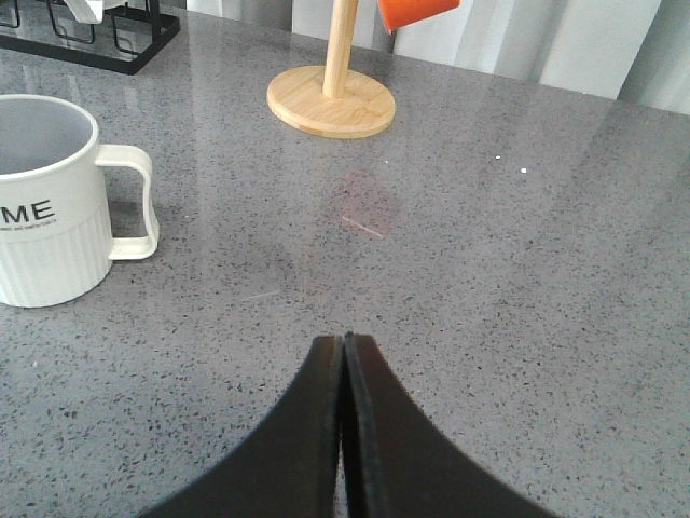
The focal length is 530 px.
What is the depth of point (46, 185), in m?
0.267
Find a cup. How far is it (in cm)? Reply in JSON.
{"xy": [54, 200], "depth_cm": 27.5}
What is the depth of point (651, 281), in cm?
42.3
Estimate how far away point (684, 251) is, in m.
0.458
